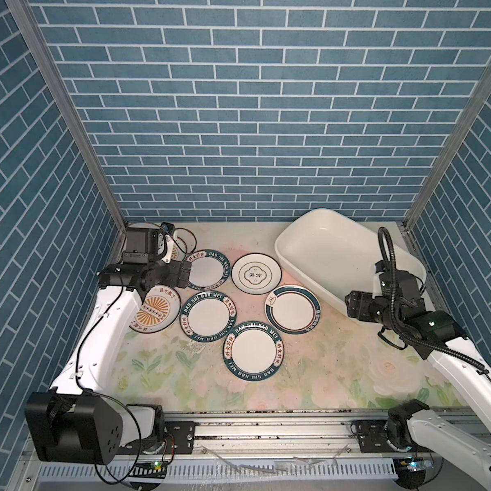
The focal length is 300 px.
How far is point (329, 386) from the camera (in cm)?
83.8
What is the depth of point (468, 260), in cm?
92.8
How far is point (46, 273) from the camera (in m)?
0.815
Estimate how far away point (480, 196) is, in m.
0.887
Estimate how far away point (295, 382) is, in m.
0.843
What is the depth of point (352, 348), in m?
0.904
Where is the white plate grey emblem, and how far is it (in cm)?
(255, 273), 107.4 cm
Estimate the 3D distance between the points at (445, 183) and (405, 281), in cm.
68.3
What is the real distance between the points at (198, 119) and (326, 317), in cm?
74.4
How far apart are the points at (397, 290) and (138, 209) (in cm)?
102.0
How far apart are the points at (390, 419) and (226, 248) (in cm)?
73.9
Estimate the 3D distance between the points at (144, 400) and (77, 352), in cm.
45.6
